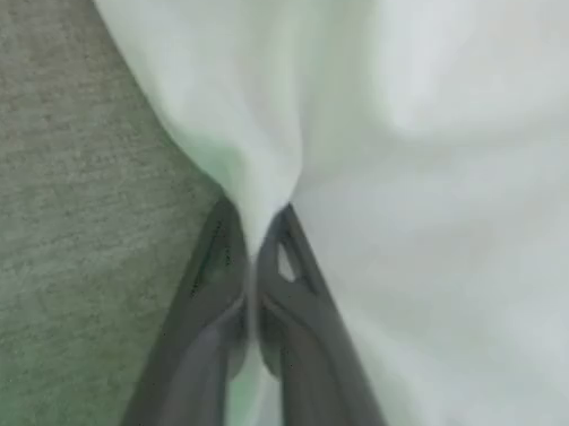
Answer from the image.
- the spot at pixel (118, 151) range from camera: 0.093 m.
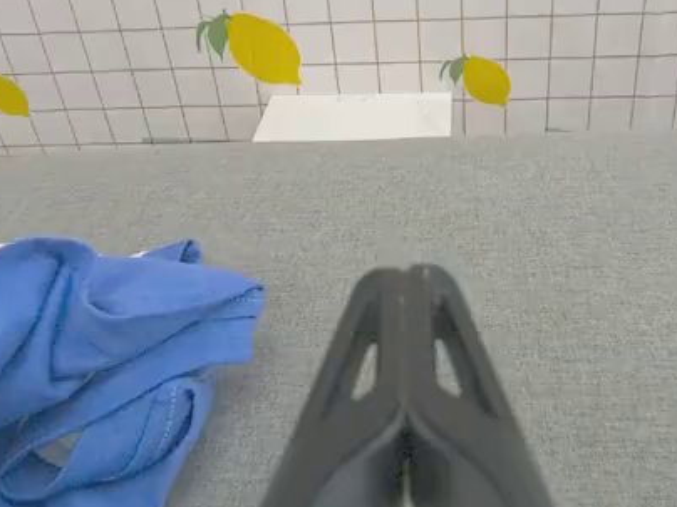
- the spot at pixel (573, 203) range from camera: 0.385 m.
